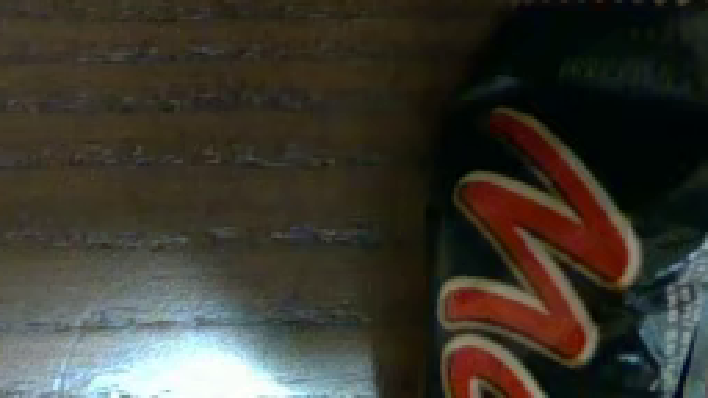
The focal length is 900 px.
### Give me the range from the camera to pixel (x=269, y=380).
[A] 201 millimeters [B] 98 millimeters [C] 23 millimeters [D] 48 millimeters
[B]

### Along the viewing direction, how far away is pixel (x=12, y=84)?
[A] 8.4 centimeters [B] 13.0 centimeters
[A]

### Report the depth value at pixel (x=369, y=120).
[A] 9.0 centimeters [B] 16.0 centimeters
[A]

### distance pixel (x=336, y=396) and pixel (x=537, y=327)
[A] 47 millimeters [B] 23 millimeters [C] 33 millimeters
[C]

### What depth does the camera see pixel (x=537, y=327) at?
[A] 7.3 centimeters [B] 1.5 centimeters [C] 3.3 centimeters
[A]

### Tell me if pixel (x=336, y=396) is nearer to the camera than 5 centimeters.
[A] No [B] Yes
[A]

